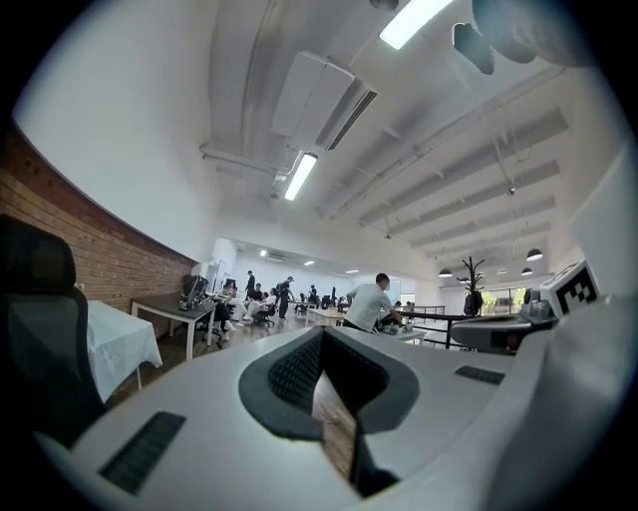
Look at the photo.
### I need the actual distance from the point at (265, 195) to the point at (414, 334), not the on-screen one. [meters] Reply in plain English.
That's roughly 3.78 meters.

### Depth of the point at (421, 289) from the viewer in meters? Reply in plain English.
About 4.74 meters from the camera.

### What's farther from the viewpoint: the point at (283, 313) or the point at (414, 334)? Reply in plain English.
The more distant is the point at (283, 313).

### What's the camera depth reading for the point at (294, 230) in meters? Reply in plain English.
Roughly 3.57 meters.

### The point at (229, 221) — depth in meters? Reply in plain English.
About 2.98 meters from the camera.

